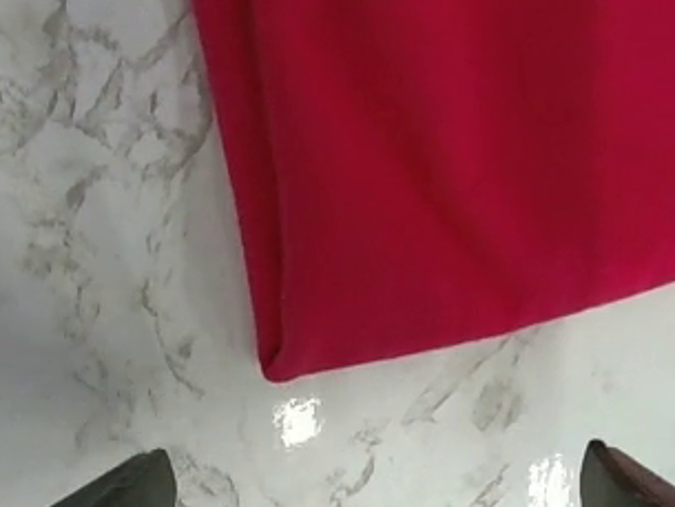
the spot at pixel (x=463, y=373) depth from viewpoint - 18.2 centimetres
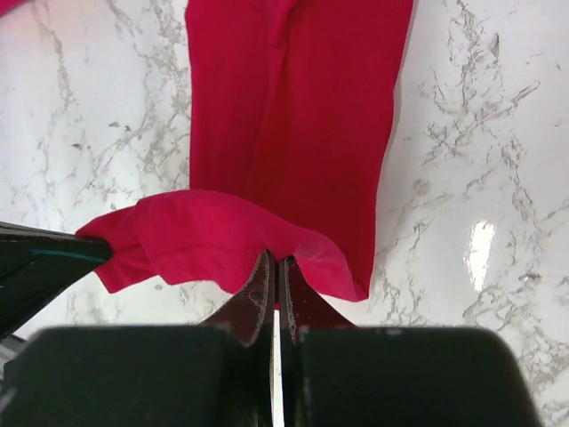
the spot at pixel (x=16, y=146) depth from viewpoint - 45.0 centimetres
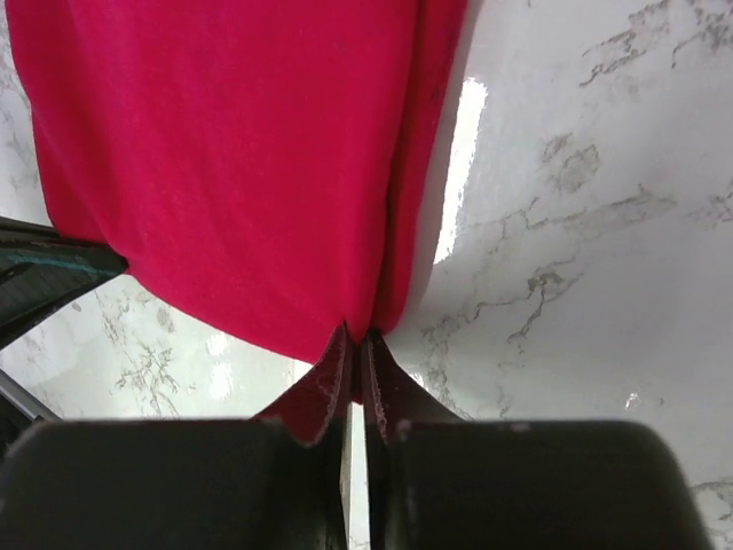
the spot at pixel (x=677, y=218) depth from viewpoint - 9.5 centimetres
